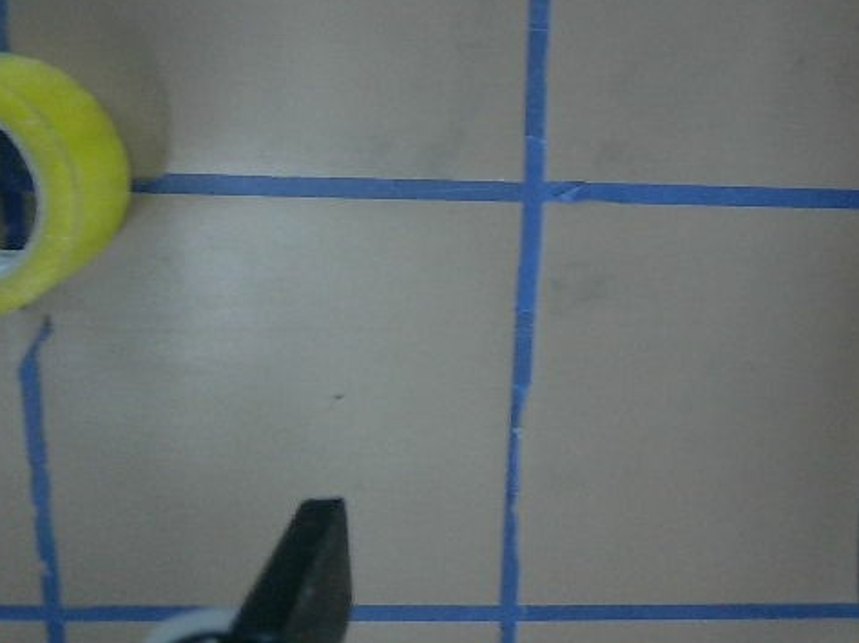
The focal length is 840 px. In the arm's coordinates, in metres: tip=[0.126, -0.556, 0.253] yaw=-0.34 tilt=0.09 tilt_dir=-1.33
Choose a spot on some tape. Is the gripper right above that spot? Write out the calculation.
Tape: at (58, 127)
Where the gripper would land: (539, 238)
Gap right in the picture ≈ -0.200 m
Gap up in the picture ≈ 0.061 m
Picture right, in the arm's axes = (cos(yaw), sin(yaw)) = (cos(-0.34), sin(-0.34)) = (0.943, -0.333)
Picture up, in the arm's axes = (-sin(yaw), cos(yaw)) = (0.333, 0.943)
Move = gap right · picture right + gap up · picture up = -0.200 · (0.943, -0.333) + 0.061 · (0.333, 0.943) = (-0.168, 0.124) m
Goal = tip + move = (0.126, -0.556) + (-0.168, 0.124) = (-0.042, -0.432) m
Length of the move = √((-0.168)² + 0.124²) = 0.209 m
Lined up (within 0.02 m)? 0.209 ≥ 0.02, so no
